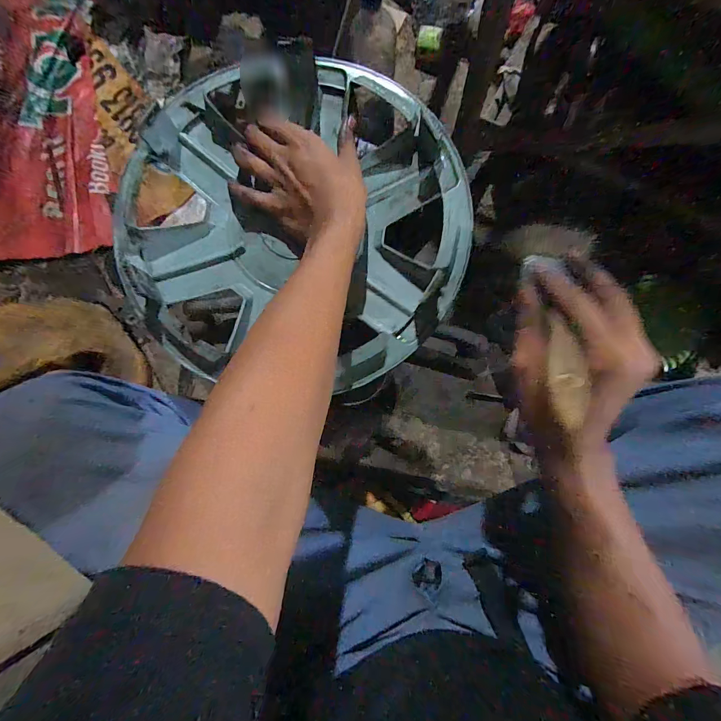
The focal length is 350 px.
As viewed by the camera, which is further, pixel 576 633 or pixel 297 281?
pixel 576 633

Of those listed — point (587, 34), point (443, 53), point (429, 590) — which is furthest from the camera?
point (443, 53)

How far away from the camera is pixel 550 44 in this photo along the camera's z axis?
0.638 m

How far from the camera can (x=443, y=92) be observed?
87.6 centimetres

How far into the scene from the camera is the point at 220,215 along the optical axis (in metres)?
0.378

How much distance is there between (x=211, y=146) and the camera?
15.08 inches

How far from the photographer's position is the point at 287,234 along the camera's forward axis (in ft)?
1.180

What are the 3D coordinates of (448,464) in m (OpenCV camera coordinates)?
(0.189, 0.222, 0.753)

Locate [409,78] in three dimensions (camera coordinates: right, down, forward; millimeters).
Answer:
(124, -714, 892)

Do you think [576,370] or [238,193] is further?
[238,193]

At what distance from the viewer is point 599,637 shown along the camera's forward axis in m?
0.285

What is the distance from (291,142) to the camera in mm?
329

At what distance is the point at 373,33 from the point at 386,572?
2.723 feet

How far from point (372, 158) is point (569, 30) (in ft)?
1.780

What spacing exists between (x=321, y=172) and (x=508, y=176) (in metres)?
0.635

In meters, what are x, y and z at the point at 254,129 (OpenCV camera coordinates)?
(-0.101, -0.221, 0.337)

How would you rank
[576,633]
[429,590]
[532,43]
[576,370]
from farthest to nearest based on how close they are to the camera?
[532,43] → [429,590] → [576,633] → [576,370]

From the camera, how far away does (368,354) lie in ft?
1.126

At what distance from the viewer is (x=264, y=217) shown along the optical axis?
36.5 cm

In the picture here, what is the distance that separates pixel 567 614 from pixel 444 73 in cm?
108.3

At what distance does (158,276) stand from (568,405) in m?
0.379

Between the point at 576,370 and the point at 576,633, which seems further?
the point at 576,633

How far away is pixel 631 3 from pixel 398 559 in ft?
2.791
